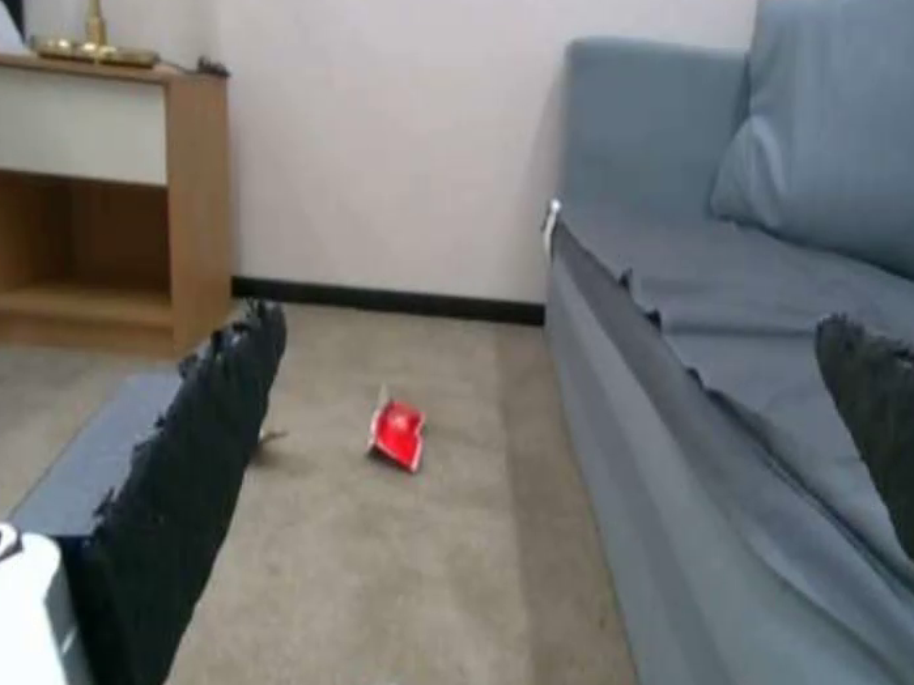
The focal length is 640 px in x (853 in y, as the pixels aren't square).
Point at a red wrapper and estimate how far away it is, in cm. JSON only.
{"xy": [395, 424], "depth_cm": 112.3}
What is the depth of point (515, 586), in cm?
86.2
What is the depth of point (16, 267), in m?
1.364
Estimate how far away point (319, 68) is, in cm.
161.4
